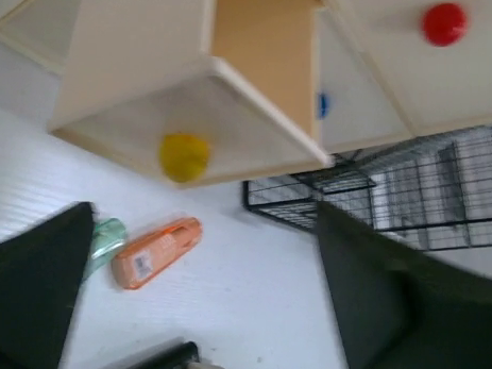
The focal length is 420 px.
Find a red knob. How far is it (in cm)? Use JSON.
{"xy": [444, 20], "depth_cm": 18.2}
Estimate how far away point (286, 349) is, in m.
0.410
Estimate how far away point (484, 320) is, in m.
0.054
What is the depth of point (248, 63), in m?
0.191
